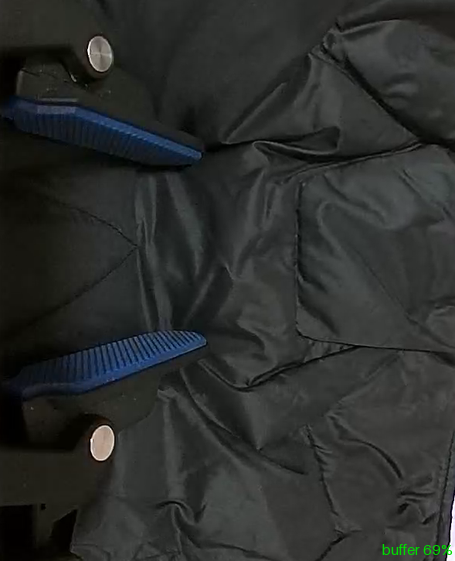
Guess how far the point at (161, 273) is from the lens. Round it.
I'd estimate 0.12 meters.

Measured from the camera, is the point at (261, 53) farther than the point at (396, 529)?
No

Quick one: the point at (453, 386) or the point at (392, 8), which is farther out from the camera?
The point at (453, 386) sits farther back.

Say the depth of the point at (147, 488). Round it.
About 0.13 meters.

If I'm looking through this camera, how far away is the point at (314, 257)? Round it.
I'd estimate 0.13 meters.

